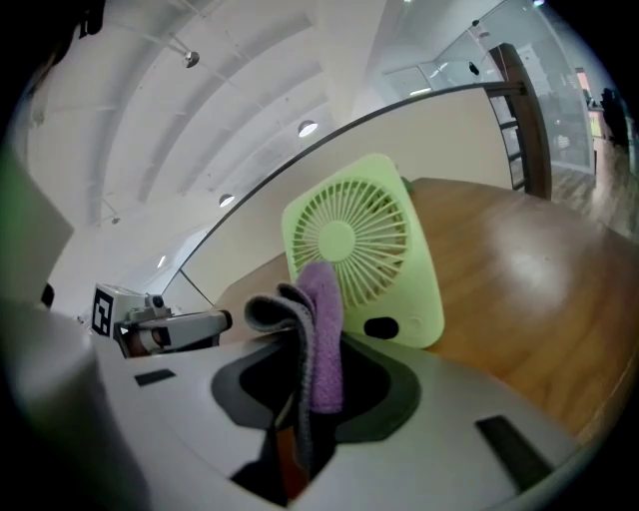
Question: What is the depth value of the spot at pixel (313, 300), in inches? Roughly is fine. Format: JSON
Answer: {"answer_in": 4}

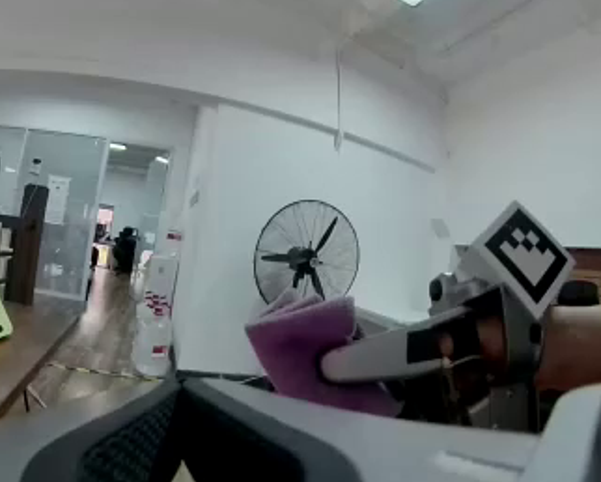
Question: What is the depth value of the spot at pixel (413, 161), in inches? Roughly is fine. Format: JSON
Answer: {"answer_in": 114}

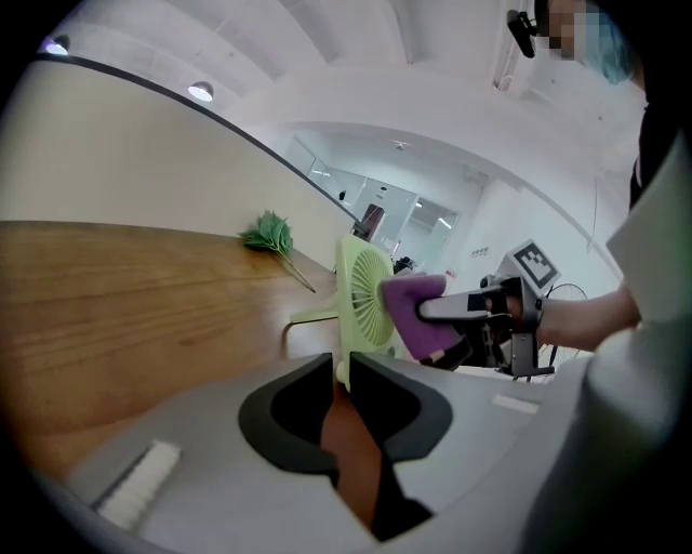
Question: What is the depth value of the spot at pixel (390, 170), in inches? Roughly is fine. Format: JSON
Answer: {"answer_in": 122}

